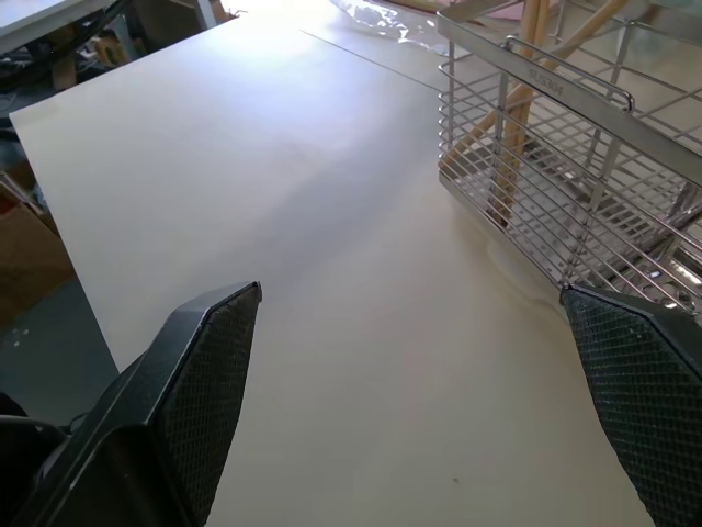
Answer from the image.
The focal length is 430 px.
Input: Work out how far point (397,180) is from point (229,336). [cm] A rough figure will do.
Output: Approx. 31 cm
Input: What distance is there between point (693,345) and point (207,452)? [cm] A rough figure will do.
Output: Approx. 8 cm
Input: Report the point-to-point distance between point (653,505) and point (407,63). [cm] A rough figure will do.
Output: Approx. 53 cm
